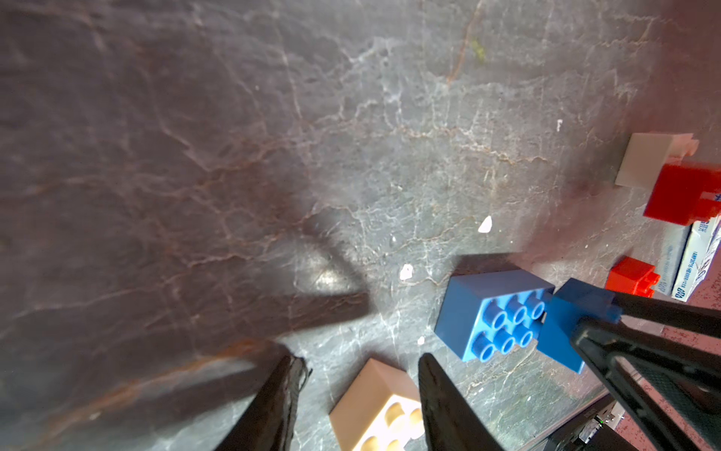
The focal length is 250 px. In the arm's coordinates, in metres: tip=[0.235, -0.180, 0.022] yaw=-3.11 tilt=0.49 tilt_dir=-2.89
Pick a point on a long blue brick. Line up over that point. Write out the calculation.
Long blue brick: pixel (479, 312)
Where the gripper would land: (344, 343)
Offset right in the picture: about 0.055 m
Offset up in the picture: about 0.008 m
Picture right, in the arm's axes = (cos(yaw), sin(yaw)) = (cos(-3.11), sin(-3.11)) = (-1.000, -0.032)
Picture up, in the arm's axes = (-sin(yaw), cos(yaw)) = (0.032, -1.000)
Move = offset right * picture right + offset up * picture up = 0.055 * (-1.000, -0.032) + 0.008 * (0.032, -1.000) = (-0.055, -0.010) m
Goal = tip + move = (0.235, -0.180) + (-0.055, -0.010) = (0.180, -0.190) m
Length of the move = sqrt((-0.055)^2 + (-0.010)^2) = 0.056 m
Lined up to begin with (within 0.02 m)? 0.056 >= 0.02, so no
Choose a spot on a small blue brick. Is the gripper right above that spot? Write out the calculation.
Small blue brick: pixel (565, 328)
Where the gripper would land: (344, 343)
Offset right in the picture: about 0.104 m
Offset up in the picture: about -0.008 m, ignoring height (the point only appears above the landing spot because of the viewpoint)
Picture right, in the arm's axes = (cos(yaw), sin(yaw)) = (cos(-3.11), sin(-3.11)) = (-1.000, -0.032)
Picture up, in the arm's axes = (-sin(yaw), cos(yaw)) = (0.032, -1.000)
Move = offset right * picture right + offset up * picture up = 0.104 * (-1.000, -0.032) + (-0.008) * (0.032, -1.000) = (-0.104, 0.005) m
Goal = tip + move = (0.235, -0.180) + (-0.104, 0.005) = (0.131, -0.175) m
Length of the move = sqrt((-0.104)^2 + 0.005^2) = 0.104 m
Lined up (within 0.02 m)? 0.104 >= 0.02, so no
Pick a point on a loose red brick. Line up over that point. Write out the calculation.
Loose red brick: pixel (629, 276)
Where the gripper would land: (344, 343)
Offset right in the picture: about 0.267 m
Offset up in the picture: about -0.038 m, ignoring height (the point only appears above the landing spot because of the viewpoint)
Picture right, in the arm's axes = (cos(yaw), sin(yaw)) = (cos(-3.11), sin(-3.11)) = (-1.000, -0.032)
Picture up, in the arm's axes = (-sin(yaw), cos(yaw)) = (0.032, -1.000)
Move = offset right * picture right + offset up * picture up = 0.267 * (-1.000, -0.032) + (-0.038) * (0.032, -1.000) = (-0.268, 0.029) m
Goal = tip + move = (0.235, -0.180) + (-0.268, 0.029) = (-0.033, -0.151) m
Length of the move = sqrt((-0.268)^2 + 0.029^2) = 0.270 m
Lined up to begin with (within 0.02 m)? 0.270 >= 0.02, so no
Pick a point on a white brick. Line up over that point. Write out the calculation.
White brick: pixel (375, 405)
Where the gripper would land: (344, 343)
Offset right in the picture: about 0.005 m
Offset up in the picture: about -0.020 m
Picture right, in the arm's axes = (cos(yaw), sin(yaw)) = (cos(-3.11), sin(-3.11)) = (-1.000, -0.032)
Picture up, in the arm's axes = (-sin(yaw), cos(yaw)) = (0.032, -1.000)
Move = offset right * picture right + offset up * picture up = 0.005 * (-1.000, -0.032) + (-0.020) * (0.032, -1.000) = (-0.006, 0.020) m
Goal = tip + move = (0.235, -0.180) + (-0.006, 0.020) = (0.229, -0.160) m
Length of the move = sqrt((-0.006)^2 + 0.020^2) = 0.021 m
Lined up to begin with (within 0.02 m)? 0.021 >= 0.02, so no
